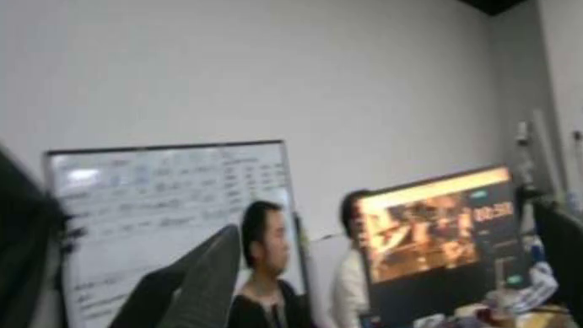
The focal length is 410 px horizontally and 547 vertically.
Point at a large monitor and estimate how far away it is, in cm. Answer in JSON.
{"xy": [434, 237], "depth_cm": 146.4}
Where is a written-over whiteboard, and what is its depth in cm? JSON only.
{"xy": [147, 203], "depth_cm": 226.1}
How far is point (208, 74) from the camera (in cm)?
276.3
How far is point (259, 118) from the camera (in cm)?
300.7
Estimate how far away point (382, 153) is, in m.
3.962
